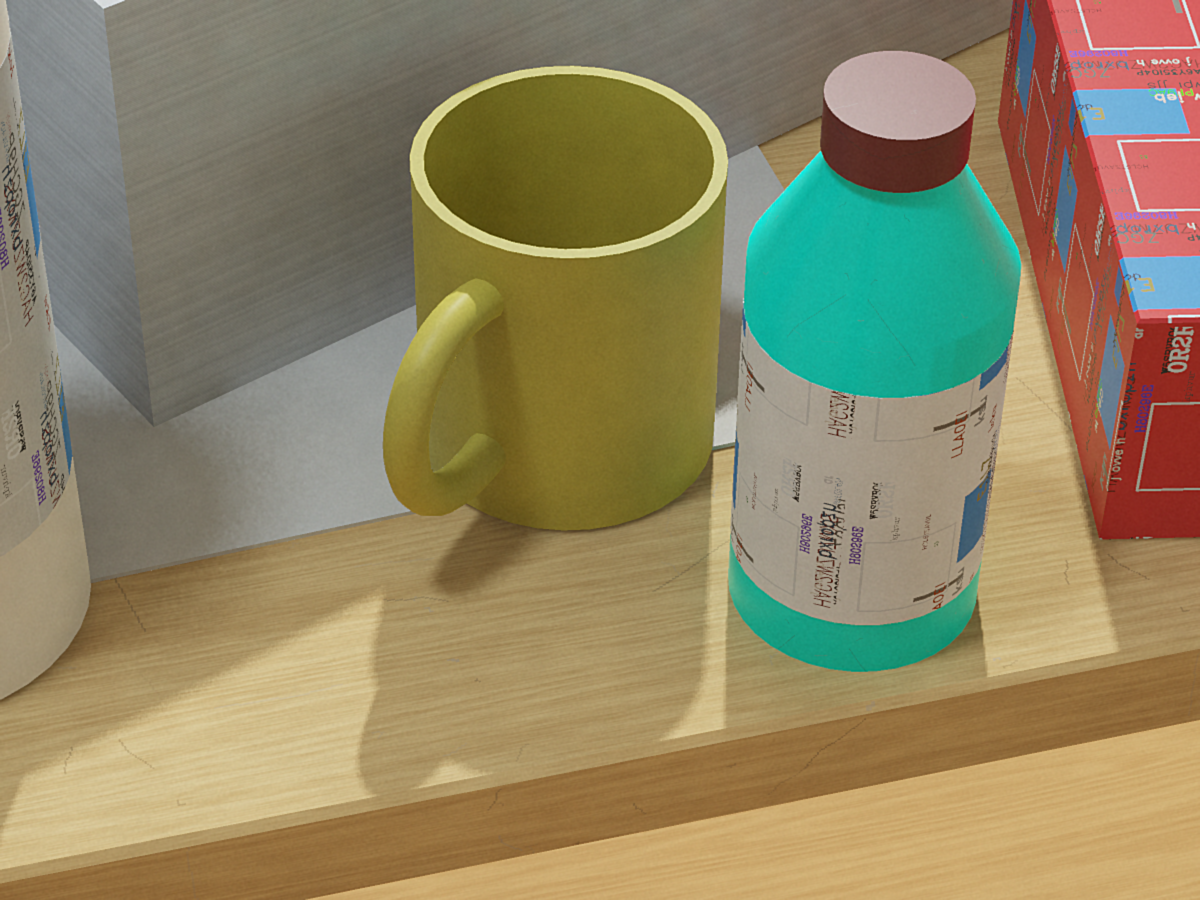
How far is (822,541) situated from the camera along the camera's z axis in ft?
2.079

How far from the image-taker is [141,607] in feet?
2.199

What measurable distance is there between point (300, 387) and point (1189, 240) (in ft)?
0.708

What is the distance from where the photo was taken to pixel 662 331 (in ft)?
2.155

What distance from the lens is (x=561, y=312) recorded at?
0.644 meters

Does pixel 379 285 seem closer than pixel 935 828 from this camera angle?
Yes

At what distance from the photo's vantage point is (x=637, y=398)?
66.6 cm

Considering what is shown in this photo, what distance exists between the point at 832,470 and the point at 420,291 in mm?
110

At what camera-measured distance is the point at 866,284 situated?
59.2 centimetres

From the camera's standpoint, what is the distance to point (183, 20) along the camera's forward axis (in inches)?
25.51

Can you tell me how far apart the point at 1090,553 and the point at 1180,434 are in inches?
1.48

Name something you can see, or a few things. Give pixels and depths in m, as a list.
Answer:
- bottle [872,378]: 0.600 m

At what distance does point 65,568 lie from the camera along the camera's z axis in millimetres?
648

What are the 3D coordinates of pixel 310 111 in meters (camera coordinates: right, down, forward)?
(-0.067, -0.078, 0.687)

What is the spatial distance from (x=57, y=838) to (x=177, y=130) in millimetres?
160

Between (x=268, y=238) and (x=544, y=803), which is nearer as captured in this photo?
(x=544, y=803)

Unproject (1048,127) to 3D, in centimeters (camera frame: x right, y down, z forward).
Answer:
(11.2, -8.0, 73.8)

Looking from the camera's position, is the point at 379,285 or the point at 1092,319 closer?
the point at 1092,319
